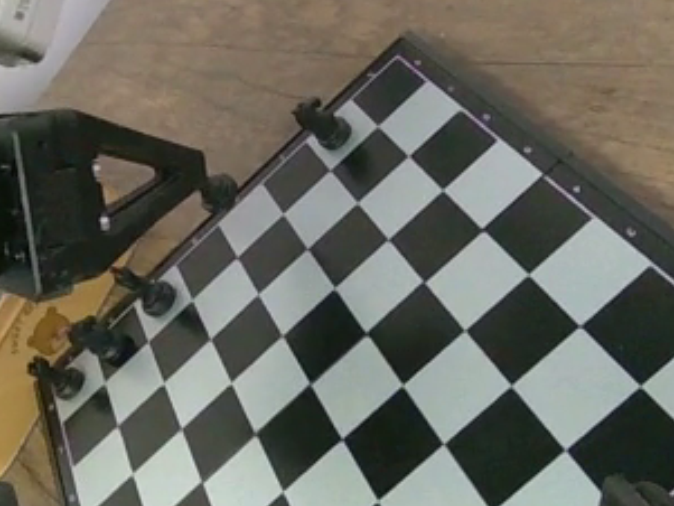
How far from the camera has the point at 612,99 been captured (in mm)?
374

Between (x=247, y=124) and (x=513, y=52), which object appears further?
(x=247, y=124)

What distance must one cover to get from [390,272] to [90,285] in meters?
0.209

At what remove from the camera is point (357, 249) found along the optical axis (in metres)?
0.389

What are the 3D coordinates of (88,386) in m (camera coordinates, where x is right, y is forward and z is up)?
(-0.129, 0.449, -0.069)

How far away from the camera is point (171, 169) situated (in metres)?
0.374

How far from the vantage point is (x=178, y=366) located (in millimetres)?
418

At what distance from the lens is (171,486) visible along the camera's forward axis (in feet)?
1.244

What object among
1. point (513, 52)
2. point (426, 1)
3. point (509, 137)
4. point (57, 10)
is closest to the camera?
point (57, 10)

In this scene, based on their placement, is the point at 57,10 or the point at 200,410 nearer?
the point at 57,10

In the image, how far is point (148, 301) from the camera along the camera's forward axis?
1.447ft

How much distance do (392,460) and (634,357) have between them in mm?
93

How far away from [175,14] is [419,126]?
1.054 ft

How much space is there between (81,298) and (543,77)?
28.0cm

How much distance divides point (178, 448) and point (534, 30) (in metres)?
0.258

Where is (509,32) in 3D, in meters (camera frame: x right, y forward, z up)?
(0.084, 0.431, 0.109)

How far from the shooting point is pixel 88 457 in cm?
42.1

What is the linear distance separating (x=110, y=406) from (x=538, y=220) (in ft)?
0.747

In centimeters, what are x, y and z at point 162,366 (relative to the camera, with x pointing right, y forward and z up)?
(-8.5, 42.4, -5.5)

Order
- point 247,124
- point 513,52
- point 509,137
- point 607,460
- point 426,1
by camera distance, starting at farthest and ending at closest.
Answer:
point 247,124 > point 426,1 > point 513,52 > point 509,137 > point 607,460

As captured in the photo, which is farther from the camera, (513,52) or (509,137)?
(513,52)

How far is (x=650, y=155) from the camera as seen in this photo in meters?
0.348

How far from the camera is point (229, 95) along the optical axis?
55.0 centimetres
